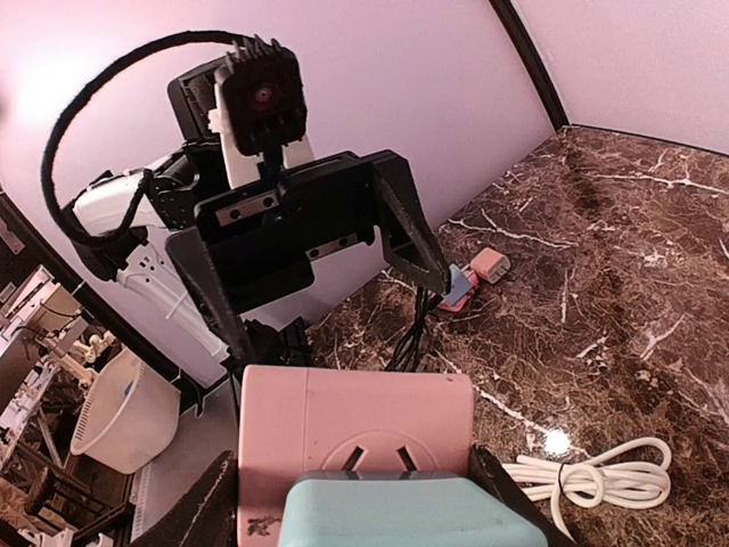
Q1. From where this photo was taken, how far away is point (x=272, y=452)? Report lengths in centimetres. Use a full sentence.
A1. Point (x=272, y=452) has a depth from the camera of 8.6 centimetres.

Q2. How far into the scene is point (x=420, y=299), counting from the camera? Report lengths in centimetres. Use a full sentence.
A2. The distance from the camera to point (x=420, y=299) is 58.6 centimetres.

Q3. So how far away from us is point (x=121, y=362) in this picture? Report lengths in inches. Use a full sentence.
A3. Point (x=121, y=362) lies at roughly 35.5 inches from the camera.

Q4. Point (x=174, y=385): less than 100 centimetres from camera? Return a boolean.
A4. True

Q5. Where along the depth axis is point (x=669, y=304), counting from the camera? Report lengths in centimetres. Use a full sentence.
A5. The z-distance from the camera to point (x=669, y=304) is 32.4 centimetres.

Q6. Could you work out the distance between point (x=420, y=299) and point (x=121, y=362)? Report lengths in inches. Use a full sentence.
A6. distance from point (x=420, y=299) to point (x=121, y=362) is roughly 32.1 inches

